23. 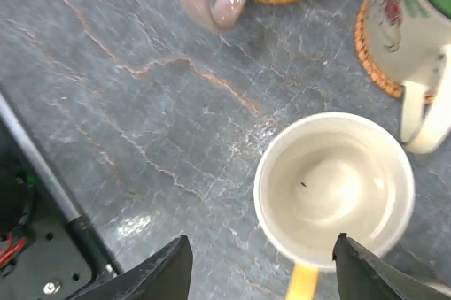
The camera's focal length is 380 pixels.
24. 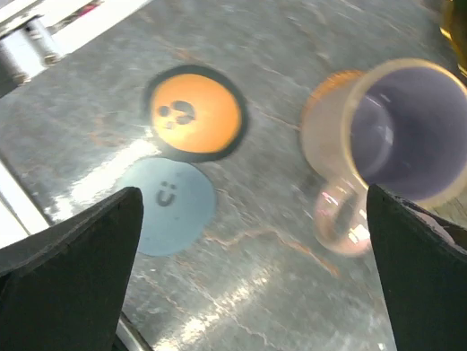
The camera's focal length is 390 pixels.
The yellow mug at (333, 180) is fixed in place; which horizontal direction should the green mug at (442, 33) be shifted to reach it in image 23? Left
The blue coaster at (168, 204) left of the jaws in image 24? Yes
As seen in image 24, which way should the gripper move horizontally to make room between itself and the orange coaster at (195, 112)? Right
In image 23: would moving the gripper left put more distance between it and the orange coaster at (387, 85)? Yes
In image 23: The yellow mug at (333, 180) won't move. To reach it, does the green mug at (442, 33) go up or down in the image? Down
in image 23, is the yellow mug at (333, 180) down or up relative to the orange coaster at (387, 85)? Down
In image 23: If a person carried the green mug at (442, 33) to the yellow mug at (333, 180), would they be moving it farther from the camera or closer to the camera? Farther
